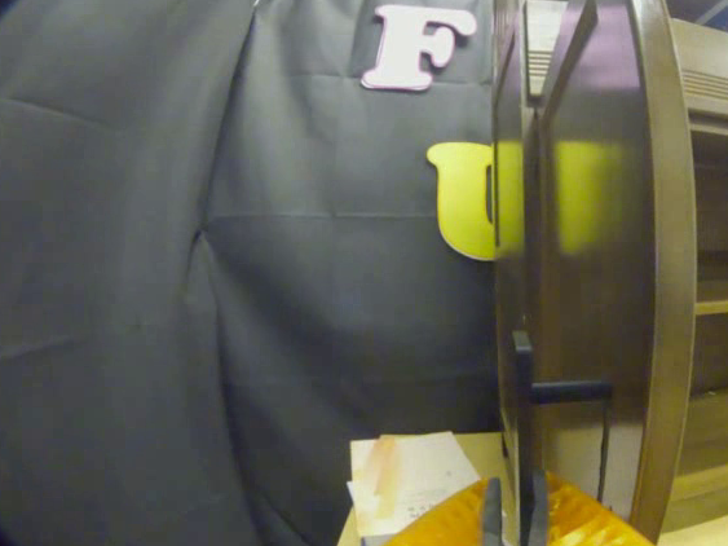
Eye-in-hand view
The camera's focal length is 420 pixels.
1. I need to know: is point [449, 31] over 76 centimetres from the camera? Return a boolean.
True
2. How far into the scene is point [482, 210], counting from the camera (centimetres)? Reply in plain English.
Depth: 90.5 centimetres.
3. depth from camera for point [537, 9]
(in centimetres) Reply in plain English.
Point [537, 9] sits about 34.7 centimetres away.
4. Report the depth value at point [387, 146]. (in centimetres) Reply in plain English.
93.6 centimetres from the camera.
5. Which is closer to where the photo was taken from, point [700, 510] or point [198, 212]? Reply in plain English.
It looks like point [700, 510] is nearer.
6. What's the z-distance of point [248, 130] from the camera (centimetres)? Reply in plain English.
90.6 centimetres from the camera.
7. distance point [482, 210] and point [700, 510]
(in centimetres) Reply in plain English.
83.1 centimetres or so.
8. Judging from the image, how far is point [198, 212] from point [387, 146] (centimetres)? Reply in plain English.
Best guess: 45.9 centimetres.
